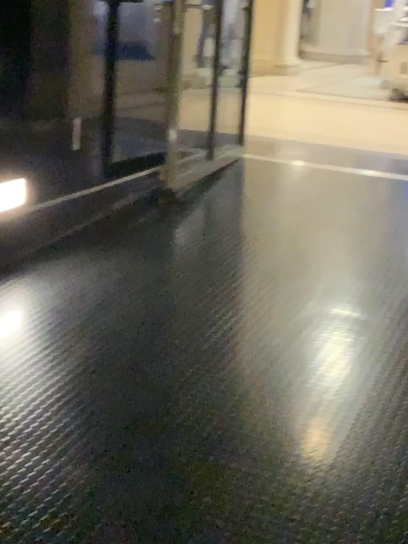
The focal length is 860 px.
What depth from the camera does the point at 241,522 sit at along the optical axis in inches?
91.1

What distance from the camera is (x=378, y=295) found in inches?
147

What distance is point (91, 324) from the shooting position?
11.1 ft

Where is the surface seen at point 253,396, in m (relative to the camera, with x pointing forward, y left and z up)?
(2.91, -0.16, -0.41)

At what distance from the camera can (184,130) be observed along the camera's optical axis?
16.1 feet

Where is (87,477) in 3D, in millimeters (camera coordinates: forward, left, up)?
(2472, 318, -559)

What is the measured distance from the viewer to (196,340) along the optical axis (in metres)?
3.29

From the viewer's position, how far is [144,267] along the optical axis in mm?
3965

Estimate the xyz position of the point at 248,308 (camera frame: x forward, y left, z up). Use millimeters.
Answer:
(3585, -185, -146)

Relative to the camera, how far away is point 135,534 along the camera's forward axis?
7.40ft

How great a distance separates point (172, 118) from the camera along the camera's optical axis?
484 centimetres

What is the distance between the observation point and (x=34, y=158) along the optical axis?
13.6 ft
